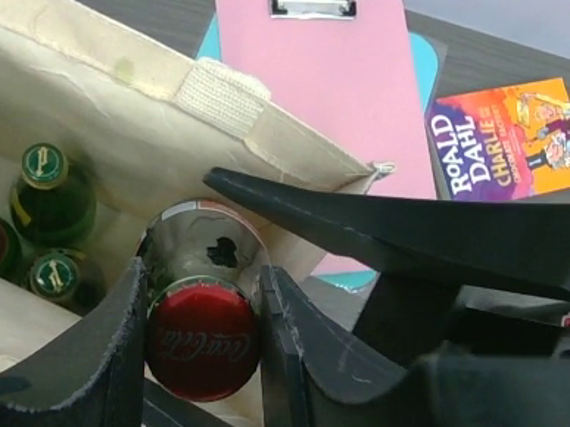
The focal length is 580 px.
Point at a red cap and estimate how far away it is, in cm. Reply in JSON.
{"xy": [203, 324], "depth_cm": 12.6}
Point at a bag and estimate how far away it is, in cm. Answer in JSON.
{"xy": [21, 64], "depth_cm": 29.2}
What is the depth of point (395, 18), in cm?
65.1
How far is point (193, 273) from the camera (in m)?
0.14
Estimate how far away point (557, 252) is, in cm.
13.5
